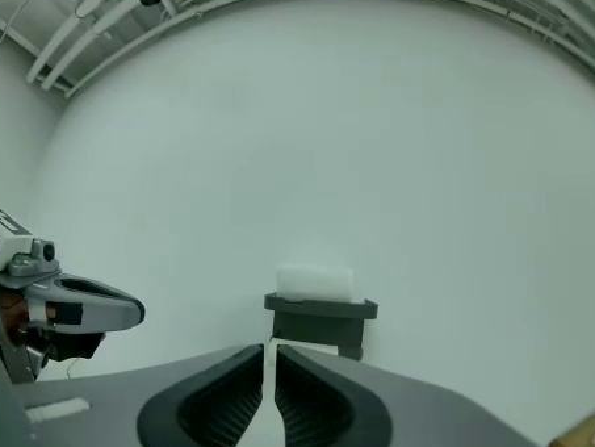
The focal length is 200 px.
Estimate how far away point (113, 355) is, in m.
0.42
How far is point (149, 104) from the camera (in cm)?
61.4
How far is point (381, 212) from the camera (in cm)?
34.6
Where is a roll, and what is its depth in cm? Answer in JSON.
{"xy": [314, 280], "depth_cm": 26.5}
